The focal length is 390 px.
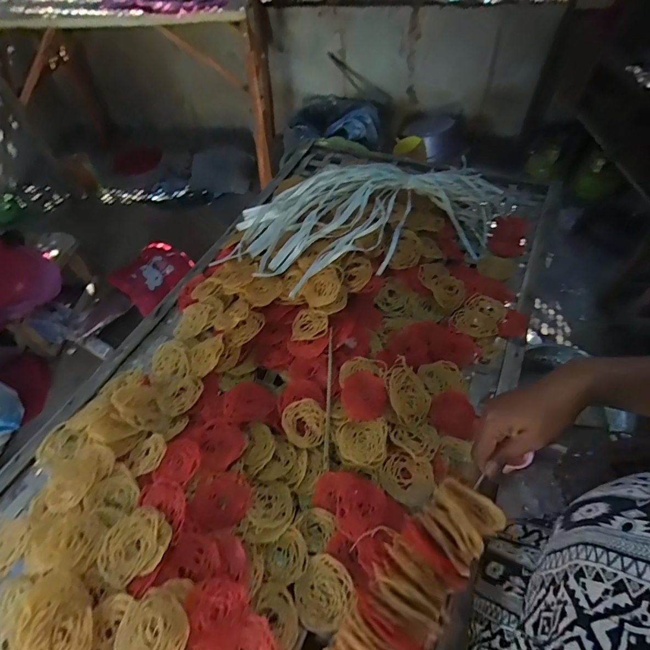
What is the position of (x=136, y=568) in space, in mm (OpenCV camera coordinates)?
(-195, 251, 407)

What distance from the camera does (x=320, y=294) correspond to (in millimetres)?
603

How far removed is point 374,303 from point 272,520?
0.35 m

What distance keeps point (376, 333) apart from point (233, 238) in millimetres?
360

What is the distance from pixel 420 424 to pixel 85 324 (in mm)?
1635

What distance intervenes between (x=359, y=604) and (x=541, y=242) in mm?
692

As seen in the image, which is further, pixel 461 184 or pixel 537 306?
pixel 537 306

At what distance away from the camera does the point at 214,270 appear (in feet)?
2.39

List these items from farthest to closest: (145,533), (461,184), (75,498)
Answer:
(461,184), (75,498), (145,533)

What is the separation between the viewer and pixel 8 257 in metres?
1.71

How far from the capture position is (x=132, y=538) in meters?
0.43

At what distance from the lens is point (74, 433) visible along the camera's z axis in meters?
0.55

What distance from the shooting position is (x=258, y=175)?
259.6cm

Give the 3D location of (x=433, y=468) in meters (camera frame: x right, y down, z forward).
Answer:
(0.136, 0.178, 0.492)

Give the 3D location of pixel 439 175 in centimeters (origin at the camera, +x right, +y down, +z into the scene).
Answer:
(20.7, -26.9, 71.3)

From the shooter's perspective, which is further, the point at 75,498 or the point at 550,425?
the point at 75,498

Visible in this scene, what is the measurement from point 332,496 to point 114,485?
0.866ft

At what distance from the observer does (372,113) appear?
2462mm

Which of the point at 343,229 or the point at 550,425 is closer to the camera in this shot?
the point at 550,425

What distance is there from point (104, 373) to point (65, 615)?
32.9 centimetres

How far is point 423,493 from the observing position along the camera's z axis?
0.47 m

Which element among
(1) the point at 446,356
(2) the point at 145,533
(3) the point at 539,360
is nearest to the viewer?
(2) the point at 145,533

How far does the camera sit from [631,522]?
26.0 centimetres
